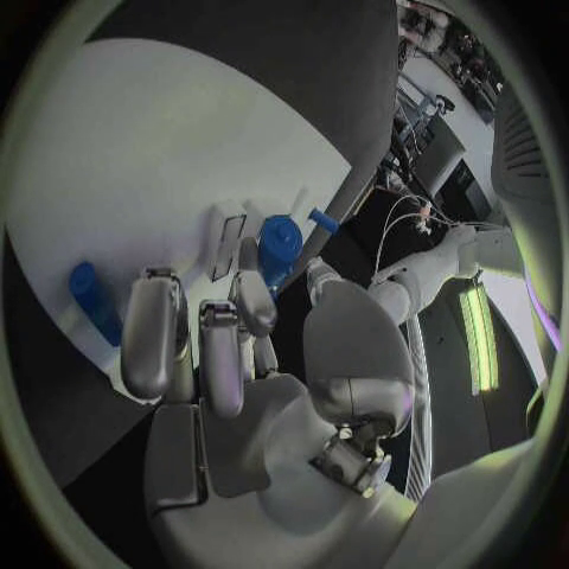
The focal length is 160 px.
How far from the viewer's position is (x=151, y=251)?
0.073 metres

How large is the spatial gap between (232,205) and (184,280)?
60 millimetres

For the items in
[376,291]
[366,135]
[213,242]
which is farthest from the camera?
[376,291]

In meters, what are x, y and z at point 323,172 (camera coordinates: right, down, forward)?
(0.054, -0.113, 0.179)

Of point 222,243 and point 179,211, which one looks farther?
point 222,243

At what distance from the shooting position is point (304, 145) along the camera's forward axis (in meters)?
0.117

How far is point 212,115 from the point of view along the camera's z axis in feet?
0.176

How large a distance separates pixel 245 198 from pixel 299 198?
0.086 meters

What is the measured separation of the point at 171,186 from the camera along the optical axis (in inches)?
2.44

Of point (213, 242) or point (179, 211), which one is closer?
point (179, 211)

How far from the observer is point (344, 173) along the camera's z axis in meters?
0.244

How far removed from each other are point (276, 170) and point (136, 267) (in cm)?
11.2

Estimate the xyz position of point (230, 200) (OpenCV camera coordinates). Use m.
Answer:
(-0.034, -0.046, 0.101)

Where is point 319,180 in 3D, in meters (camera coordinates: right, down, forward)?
(0.051, -0.107, 0.187)

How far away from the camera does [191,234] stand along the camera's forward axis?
0.302ft

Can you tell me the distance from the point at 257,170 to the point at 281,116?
34 mm

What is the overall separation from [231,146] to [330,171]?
0.164 m

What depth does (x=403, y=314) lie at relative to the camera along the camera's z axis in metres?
0.266

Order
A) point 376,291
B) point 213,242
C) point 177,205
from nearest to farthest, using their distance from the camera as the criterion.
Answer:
point 177,205, point 213,242, point 376,291

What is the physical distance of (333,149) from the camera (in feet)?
0.519

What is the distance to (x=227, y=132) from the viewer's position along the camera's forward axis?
65 mm

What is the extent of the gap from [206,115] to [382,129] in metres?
0.377
